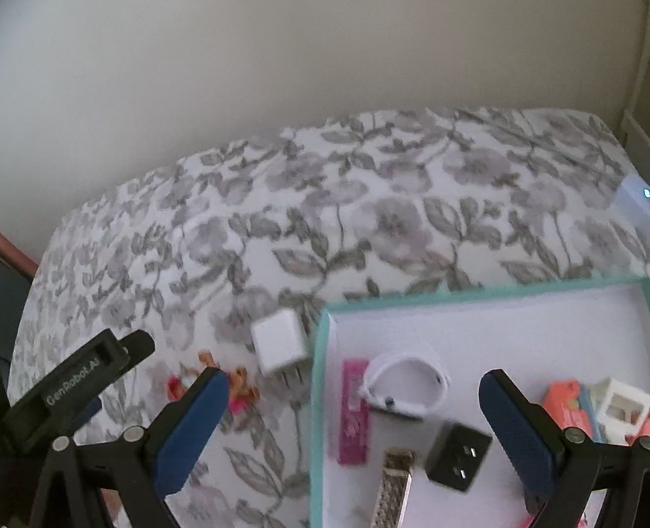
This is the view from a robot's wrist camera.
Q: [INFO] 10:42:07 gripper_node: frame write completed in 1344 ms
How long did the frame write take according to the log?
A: The frame write took 1344 ms.
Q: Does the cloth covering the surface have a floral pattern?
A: Yes, it does.
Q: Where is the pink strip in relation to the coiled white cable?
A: The pink strip is right next to the coiled white cable, on its left side.
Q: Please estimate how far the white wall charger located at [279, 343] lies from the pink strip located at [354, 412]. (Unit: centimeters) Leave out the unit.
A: 7.8
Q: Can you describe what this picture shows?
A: A black gripper reaches over a flower-patterned cloth, where a teal-rimmed white tray holds a coiled white cable, a pink strip, a black block and other small items, with a white cube and a small colourful toy lying outside it.
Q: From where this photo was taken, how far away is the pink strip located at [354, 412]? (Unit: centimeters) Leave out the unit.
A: 20.0
